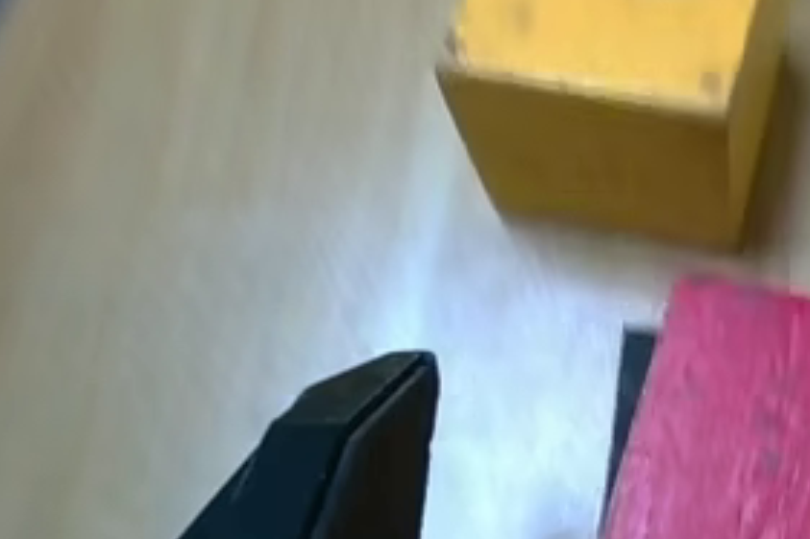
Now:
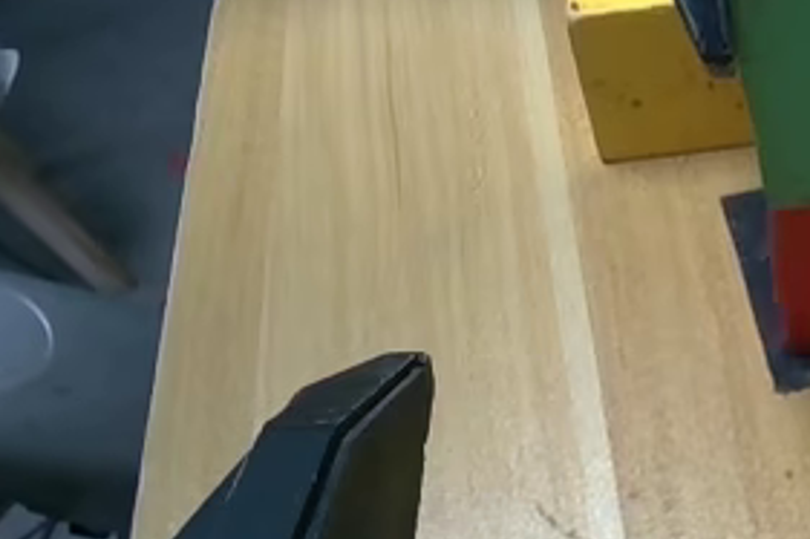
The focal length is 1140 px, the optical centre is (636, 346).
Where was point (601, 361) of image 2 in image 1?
out of view
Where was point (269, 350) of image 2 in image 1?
[4, 380]
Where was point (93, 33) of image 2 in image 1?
out of view
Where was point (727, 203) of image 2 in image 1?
[631, 341]
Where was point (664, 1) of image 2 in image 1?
[580, 85]
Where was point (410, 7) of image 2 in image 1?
out of view
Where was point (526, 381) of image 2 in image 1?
out of view
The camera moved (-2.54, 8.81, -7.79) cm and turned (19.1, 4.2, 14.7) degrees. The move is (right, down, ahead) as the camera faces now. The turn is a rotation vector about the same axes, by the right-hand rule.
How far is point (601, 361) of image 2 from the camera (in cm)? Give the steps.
In image 1: out of view, so can't triangulate
Depth ~ 22.0 cm
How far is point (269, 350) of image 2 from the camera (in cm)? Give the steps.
In image 1: (4, 380)
Lens distortion: small
Corrected for the turn = (4, 380) rotated by (-19.1, -4.2, -14.7) degrees = (-92, 989)
Parallax in y = 989 - 350 = 639 px
Pixels from centre = 989 - 346 = 643 px
Depth = (focal length * move down - pixels from centre * move ahead) / parallax = (1140 * 8.81 - 643 * (-7.79)) / 639 = (10043.4 - (-5008.97)) / 639 = 15052.37 / 639 = 23.6 cm
